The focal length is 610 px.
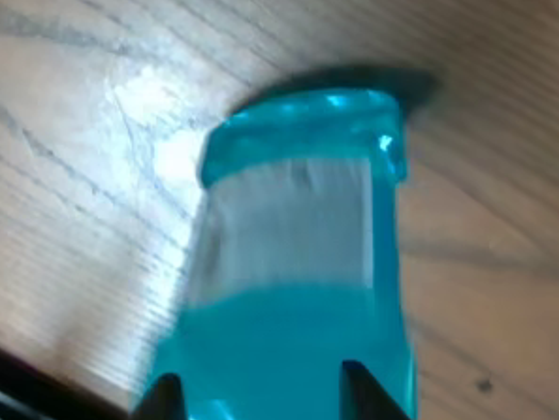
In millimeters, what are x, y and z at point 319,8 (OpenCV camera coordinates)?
(14, -75, 227)

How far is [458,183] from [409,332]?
7.7 centimetres

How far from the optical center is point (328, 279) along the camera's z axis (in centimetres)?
16.6

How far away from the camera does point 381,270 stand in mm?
171

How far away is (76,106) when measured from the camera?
260 mm

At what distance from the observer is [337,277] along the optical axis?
166mm

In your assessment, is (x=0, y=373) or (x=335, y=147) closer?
(x=335, y=147)

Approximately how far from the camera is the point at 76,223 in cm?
28.8

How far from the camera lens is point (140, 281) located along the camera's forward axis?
0.297 meters

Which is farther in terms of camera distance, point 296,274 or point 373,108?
point 373,108

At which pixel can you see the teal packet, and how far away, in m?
(294,251), 0.174 m

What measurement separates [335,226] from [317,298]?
0.029 m

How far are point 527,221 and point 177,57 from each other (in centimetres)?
15.6

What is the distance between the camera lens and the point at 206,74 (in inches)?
9.63

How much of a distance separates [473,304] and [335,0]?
0.143 metres

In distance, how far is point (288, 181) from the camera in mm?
198

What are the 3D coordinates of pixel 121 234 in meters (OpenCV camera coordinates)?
(-0.075, 0.012, 0.286)

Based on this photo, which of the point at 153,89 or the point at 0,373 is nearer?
the point at 153,89
